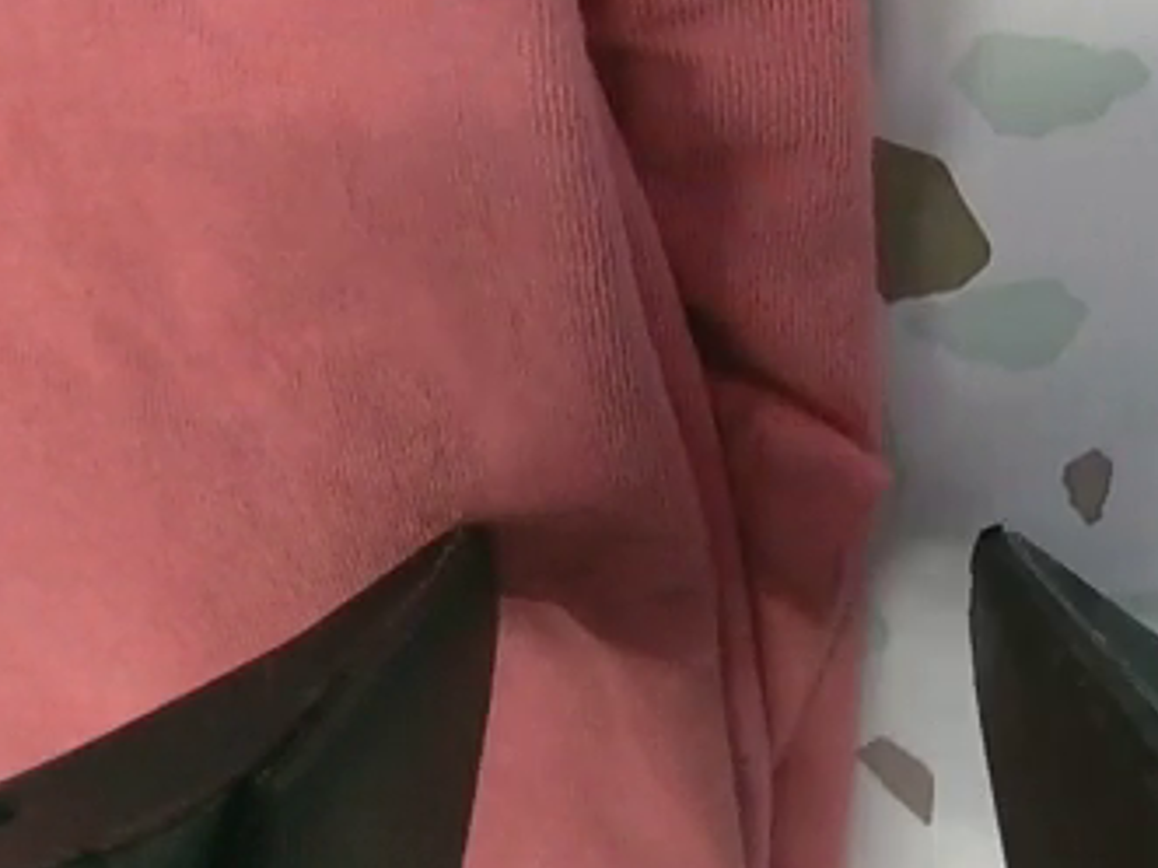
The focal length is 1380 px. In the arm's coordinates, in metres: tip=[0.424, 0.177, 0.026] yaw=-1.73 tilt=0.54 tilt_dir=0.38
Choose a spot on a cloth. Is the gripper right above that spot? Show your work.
Cloth: at (236, 36)
Spot straight below the gripper: (728, 565)
Offset right in the image ≈ -0.041 m
Offset up in the image ≈ 0.056 m
Image right, in the arm's axes = (cos(yaw), sin(yaw)) = (cos(-1.73), sin(-1.73)) = (-0.159, -0.987)
Image up, in the arm's axes = (-sin(yaw), cos(yaw)) = (0.987, -0.159)
Move = offset right * image right + offset up * image up = -0.041 * (-0.159, -0.987) + 0.056 * (0.987, -0.159) = (0.062, 0.032) m
New position = tip + move = (0.424, 0.177) + (0.062, 0.032) = (0.486, 0.209) m
Distance to move = sqrt(0.062^2 + 0.032^2) = 0.070 m
Lined up (within 0.02 m)? 0.070 >= 0.02, so no
